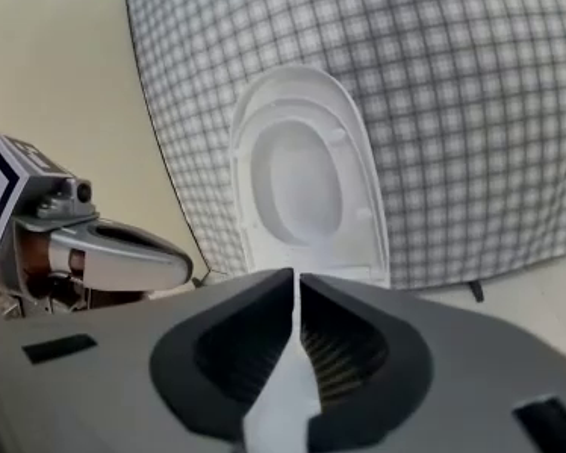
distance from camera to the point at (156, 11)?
about 683 millimetres
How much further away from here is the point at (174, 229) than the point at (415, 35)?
about 831 millimetres
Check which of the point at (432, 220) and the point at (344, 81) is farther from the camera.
the point at (432, 220)
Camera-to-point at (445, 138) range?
about 561 millimetres
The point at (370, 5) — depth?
about 418 millimetres
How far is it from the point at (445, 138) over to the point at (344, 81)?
about 362 millimetres
